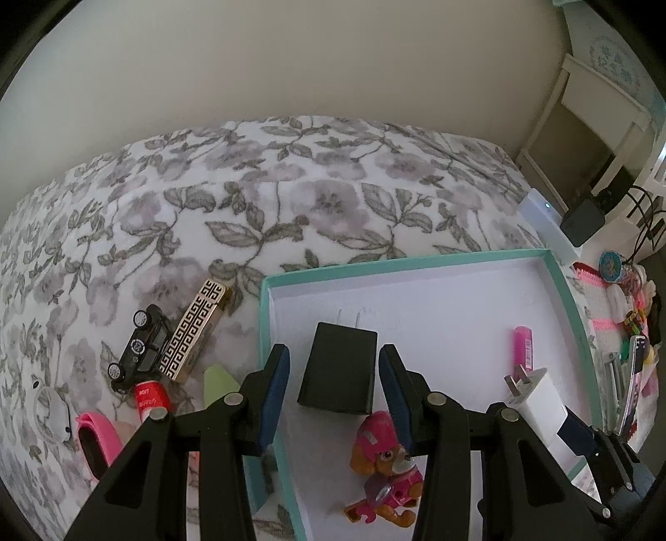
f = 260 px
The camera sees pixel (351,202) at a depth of 23.3 cm.
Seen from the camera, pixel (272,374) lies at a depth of 9.0 cm.
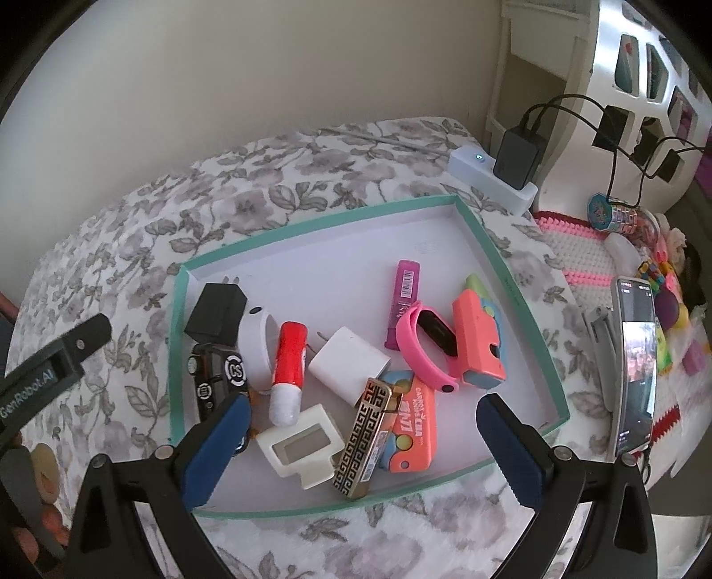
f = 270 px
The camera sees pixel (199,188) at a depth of 34.0 cm.
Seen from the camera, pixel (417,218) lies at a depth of 26.1 cm.
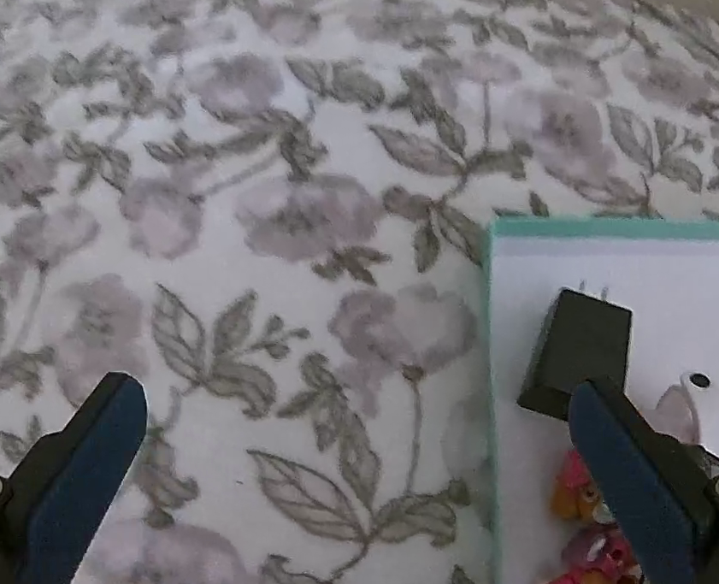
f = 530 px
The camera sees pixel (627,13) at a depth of 36.1 cm.
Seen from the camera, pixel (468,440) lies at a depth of 22.3 cm.
